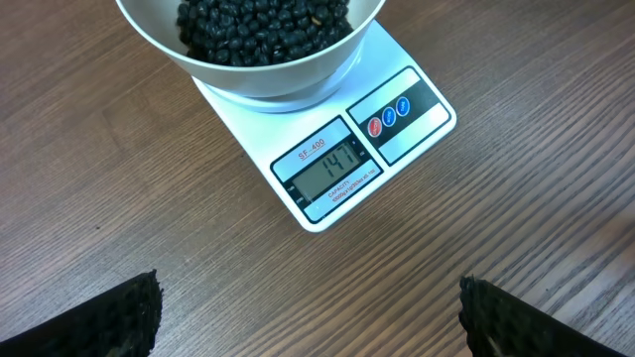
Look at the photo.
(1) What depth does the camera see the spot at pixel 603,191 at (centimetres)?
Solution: Estimated at 26.2 centimetres.
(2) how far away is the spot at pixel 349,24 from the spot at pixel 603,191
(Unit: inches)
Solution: 9.7 inches
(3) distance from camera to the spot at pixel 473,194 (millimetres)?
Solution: It's about 259 millimetres away.
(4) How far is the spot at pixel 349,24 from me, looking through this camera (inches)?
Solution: The depth is 9.3 inches.
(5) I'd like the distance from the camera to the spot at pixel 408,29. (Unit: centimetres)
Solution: I'd say 29.4 centimetres.
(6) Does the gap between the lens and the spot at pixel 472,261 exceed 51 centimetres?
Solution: no
